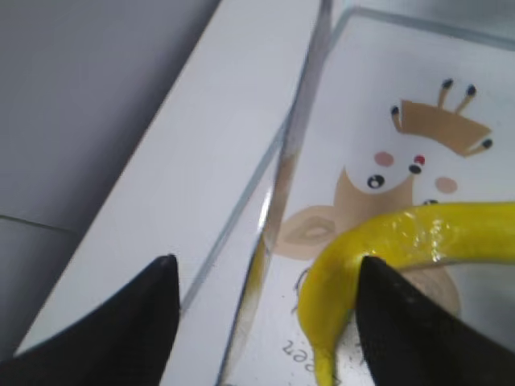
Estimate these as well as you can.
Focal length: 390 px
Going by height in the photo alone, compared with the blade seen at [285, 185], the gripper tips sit lower.
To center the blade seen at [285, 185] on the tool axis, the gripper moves 0.016 meters to the right and 0.034 meters down.
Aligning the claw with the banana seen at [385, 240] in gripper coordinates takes 0.072 meters to the right and 0.042 meters down.
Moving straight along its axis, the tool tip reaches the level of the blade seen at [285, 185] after 0.175 meters.
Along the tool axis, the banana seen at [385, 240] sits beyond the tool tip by 0.107 meters.
